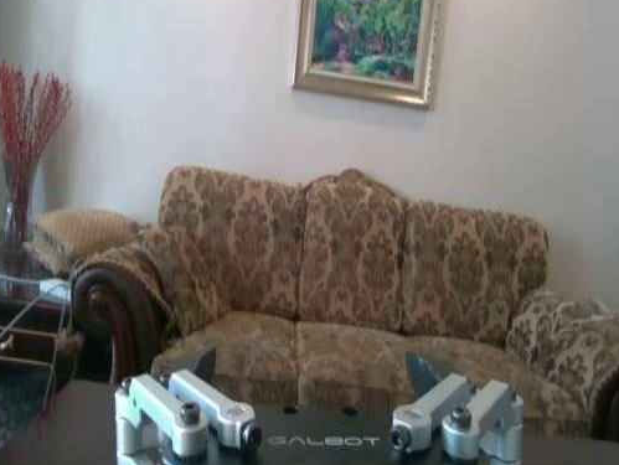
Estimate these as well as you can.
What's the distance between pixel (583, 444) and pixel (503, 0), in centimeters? My estimate is 187.1 centimeters.
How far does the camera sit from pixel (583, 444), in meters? 1.091 meters, roughly.
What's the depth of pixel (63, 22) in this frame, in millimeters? 2167 millimeters from the camera.
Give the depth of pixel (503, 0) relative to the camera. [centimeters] About 228.3 centimeters from the camera.
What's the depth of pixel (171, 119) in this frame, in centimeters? About 222.6 centimeters from the camera.
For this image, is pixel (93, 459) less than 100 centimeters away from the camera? yes
